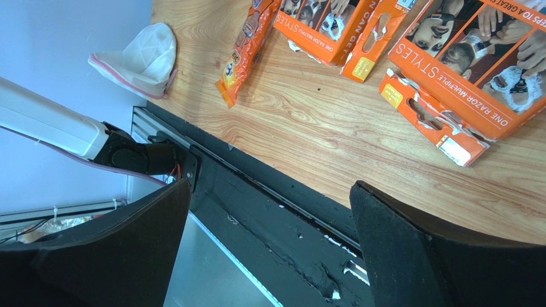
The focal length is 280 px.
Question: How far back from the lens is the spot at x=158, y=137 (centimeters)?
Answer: The spot at x=158, y=137 sits about 59.2 cm away.

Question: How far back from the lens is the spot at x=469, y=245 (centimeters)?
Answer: The spot at x=469, y=245 sits about 6.0 cm away.

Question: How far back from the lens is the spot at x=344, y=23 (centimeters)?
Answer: The spot at x=344, y=23 sits about 24.8 cm away.

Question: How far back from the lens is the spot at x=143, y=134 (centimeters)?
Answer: The spot at x=143, y=134 sits about 71.4 cm away.

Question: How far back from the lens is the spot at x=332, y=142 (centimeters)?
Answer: The spot at x=332, y=142 sits about 29.1 cm away.

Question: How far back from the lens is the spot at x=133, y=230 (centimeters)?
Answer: The spot at x=133, y=230 sits about 9.0 cm away.

